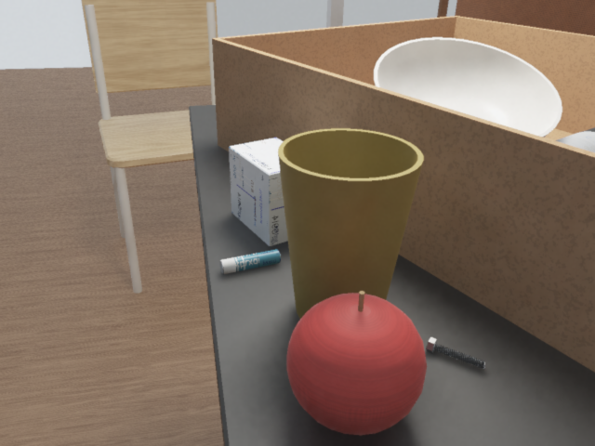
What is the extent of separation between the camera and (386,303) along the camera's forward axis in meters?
0.259

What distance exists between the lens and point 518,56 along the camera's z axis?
0.705 meters

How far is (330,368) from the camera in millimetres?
232

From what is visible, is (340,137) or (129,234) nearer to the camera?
(340,137)

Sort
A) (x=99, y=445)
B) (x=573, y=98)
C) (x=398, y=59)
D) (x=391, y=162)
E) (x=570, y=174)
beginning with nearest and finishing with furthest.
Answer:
(x=570, y=174) < (x=391, y=162) < (x=398, y=59) < (x=573, y=98) < (x=99, y=445)

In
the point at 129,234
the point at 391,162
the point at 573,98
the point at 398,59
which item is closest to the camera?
the point at 391,162

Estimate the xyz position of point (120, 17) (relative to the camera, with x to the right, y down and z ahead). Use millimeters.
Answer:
(-561, -652, 1675)

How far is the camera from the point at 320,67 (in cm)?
65.6

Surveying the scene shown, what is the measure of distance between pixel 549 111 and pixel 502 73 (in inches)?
2.98

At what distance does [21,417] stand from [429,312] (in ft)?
4.057

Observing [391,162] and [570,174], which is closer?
[570,174]

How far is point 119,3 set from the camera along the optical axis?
165.6cm

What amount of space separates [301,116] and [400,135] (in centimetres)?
11.9

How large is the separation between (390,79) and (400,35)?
222mm

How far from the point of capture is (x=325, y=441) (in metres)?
0.258

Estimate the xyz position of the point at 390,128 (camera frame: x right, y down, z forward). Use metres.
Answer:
(0.067, -0.069, 0.384)

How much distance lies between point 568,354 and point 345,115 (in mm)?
231

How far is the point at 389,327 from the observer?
0.241m

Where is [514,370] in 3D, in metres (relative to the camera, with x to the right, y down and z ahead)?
(0.125, 0.085, 0.303)

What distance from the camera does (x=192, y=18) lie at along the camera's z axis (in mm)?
1757

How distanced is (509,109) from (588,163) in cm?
27.4

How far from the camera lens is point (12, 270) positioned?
1.795 meters

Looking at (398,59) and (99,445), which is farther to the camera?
(99,445)
